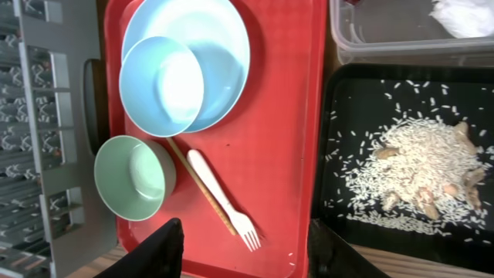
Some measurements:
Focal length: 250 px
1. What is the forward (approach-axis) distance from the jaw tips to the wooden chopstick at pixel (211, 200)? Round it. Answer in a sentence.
The along-axis distance from the fingertips to the wooden chopstick at pixel (211, 200) works out to 21 centimeters.
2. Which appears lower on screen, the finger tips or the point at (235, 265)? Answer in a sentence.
The point at (235, 265) is lower in the picture.
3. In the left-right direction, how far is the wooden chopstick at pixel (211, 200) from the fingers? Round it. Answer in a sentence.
The TCP must translate sideways to align with the wooden chopstick at pixel (211, 200), by 5 centimeters left.
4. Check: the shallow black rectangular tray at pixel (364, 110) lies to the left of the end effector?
no
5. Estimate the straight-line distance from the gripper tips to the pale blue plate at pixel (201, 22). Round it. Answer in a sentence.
Measured at the fingertips, my distance to the pale blue plate at pixel (201, 22) is 29 centimeters.
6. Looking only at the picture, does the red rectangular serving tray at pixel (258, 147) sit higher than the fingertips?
Yes.
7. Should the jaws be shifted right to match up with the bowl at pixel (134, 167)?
no
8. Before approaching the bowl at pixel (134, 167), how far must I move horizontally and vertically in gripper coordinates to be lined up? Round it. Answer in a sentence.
The sideways and vertical offset from the gripper's axis to the bowl at pixel (134, 167) is 17 centimeters left and 13 centimeters down.
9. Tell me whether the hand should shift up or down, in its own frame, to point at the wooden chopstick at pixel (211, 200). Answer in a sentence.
For pointing at the wooden chopstick at pixel (211, 200), the required vertical shift in the tool frame is down.
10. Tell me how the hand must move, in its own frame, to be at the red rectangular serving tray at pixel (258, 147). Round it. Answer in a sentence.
Using the gripper's own axes, the move from the fingertips to the red rectangular serving tray at pixel (258, 147) is 2 centimeters right, 7 centimeters down and 22 centimeters forward.
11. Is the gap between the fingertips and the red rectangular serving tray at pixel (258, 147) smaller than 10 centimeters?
no
